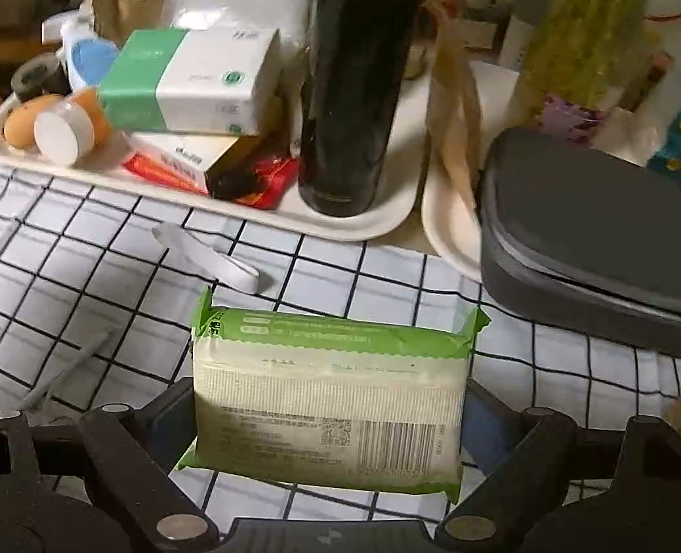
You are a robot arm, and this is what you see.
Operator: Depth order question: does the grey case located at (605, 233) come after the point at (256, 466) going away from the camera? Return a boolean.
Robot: true
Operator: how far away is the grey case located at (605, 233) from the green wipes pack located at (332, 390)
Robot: 0.26m
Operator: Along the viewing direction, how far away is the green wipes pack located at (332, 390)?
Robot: 0.12m
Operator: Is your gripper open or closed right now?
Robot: Open, around a packet
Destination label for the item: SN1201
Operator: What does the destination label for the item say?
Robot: The destination label says SN1201.
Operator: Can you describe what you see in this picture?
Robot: A green and off-white packet sits between the gripper's jaws above a white cloth with a black grid, with a dark case and trays of assorted items behind it.
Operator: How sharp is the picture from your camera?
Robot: Slightly soft and grainy
